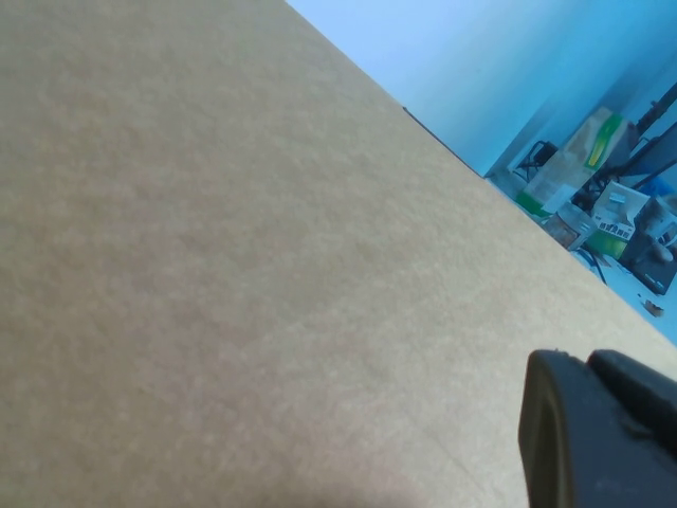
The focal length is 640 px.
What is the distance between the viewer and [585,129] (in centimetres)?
112.9

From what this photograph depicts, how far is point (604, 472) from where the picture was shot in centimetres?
8.1

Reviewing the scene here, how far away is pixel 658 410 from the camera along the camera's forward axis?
9.5 centimetres

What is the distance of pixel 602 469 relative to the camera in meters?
0.081

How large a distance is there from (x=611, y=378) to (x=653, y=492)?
0.030 m

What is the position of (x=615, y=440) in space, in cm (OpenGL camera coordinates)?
(3.7, -2.4, -8.8)

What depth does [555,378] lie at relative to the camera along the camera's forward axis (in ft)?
0.343

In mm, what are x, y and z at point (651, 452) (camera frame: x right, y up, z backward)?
(41, -26, -87)

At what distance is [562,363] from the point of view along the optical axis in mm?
110

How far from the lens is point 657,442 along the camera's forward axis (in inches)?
3.49

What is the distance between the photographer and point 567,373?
0.349 ft

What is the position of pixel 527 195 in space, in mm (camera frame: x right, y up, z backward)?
(331, 115, -1148)

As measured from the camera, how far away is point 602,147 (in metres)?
1.125
